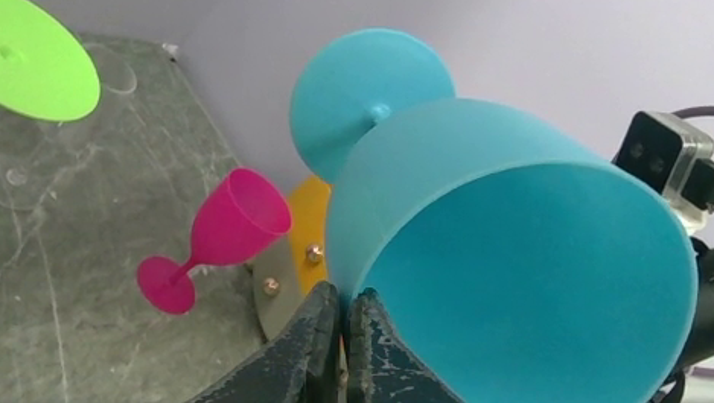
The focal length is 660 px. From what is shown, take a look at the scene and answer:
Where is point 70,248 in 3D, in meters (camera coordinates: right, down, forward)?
(-0.292, 0.049, 0.677)

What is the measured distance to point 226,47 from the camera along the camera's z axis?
106.0cm

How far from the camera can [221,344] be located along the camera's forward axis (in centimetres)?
75.3

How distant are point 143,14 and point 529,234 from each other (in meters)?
0.907

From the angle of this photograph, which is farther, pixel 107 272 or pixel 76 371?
pixel 107 272

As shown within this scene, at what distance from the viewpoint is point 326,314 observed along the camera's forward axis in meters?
0.117

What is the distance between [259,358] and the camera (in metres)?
0.097

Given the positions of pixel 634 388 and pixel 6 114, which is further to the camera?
pixel 6 114

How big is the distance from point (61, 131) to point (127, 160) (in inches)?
3.37

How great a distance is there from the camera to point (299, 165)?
1.031 metres

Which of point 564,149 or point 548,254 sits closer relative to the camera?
point 564,149

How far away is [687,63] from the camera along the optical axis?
791mm

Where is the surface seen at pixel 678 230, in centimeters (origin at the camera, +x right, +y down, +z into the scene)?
(7.1, 0.6, 14.3)

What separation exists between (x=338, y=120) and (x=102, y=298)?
1.567 feet

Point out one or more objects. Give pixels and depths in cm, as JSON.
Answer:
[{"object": "bowl", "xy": [509, 269], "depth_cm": 18.8}]

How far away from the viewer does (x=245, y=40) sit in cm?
104.2

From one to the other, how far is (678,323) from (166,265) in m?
0.683

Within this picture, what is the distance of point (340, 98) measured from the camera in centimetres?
28.2
